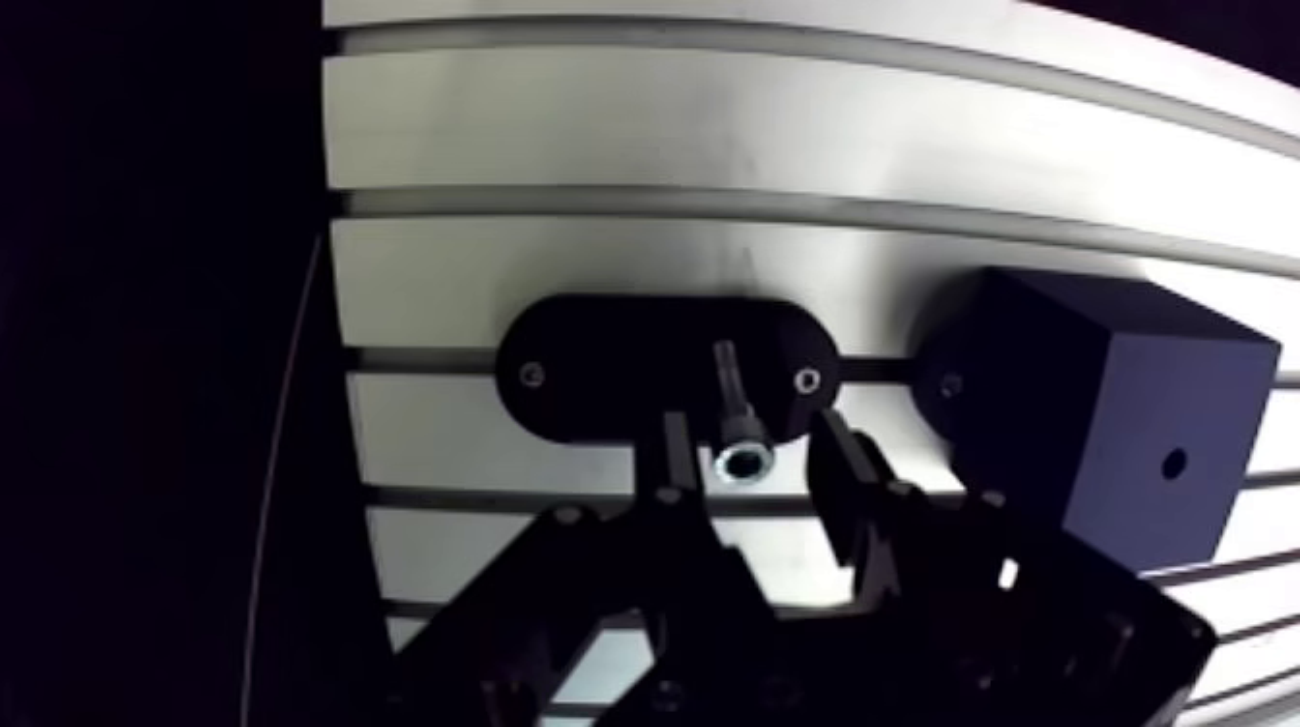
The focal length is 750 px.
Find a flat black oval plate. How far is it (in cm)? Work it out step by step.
Location: (600, 372)
Endpoints: (496, 367), (842, 375)
Size in the image = sqrt((842 - 496)^2 + (375 - 367)^2) = 346 px
Actual size ≈ 10.4 cm
Depth = focal length * actual size / size in the image = 750 * 10.4 / 346 = 22.5 cm
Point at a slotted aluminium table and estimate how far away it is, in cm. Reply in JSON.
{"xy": [679, 138], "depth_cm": 20.5}
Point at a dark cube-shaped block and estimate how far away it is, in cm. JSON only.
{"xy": [1093, 436], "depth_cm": 16.1}
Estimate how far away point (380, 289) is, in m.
0.220
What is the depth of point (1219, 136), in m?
0.199
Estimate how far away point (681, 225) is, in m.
0.214
